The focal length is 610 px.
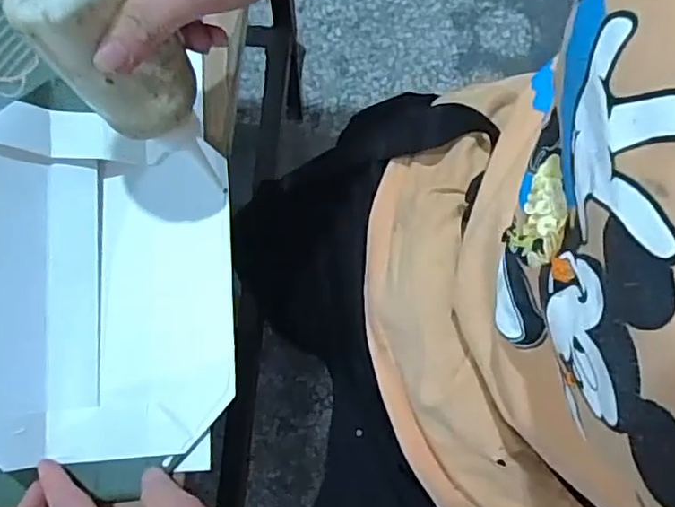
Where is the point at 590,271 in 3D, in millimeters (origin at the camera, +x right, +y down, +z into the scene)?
(70, 5, 172)

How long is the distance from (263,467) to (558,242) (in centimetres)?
93.2

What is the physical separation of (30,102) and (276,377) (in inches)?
30.32

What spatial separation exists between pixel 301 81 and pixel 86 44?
991 mm

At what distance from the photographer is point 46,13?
0.27 metres

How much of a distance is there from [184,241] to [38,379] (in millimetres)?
122

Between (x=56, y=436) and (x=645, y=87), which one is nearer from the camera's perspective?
(x=645, y=87)

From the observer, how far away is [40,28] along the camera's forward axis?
0.27m

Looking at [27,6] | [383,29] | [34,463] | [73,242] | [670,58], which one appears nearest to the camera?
[670,58]

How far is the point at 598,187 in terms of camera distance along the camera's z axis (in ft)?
0.52

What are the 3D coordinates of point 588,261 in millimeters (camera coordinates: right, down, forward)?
(70, 2, 173)

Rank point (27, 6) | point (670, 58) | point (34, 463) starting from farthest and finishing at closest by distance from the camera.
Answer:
point (34, 463) > point (27, 6) > point (670, 58)

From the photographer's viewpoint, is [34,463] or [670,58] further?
[34,463]

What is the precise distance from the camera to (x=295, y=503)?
1.02 meters

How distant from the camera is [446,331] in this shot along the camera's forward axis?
325 millimetres

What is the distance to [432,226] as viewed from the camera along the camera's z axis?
343 mm

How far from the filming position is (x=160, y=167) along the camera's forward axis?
0.41 metres

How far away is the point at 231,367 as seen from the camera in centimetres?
37.7

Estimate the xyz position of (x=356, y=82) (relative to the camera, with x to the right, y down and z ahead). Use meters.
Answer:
(0.038, -0.350, 1.255)

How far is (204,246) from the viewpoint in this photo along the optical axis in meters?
0.40

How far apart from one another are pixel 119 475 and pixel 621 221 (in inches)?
12.43

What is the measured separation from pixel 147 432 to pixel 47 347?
0.08m

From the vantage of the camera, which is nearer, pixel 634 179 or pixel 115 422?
pixel 634 179
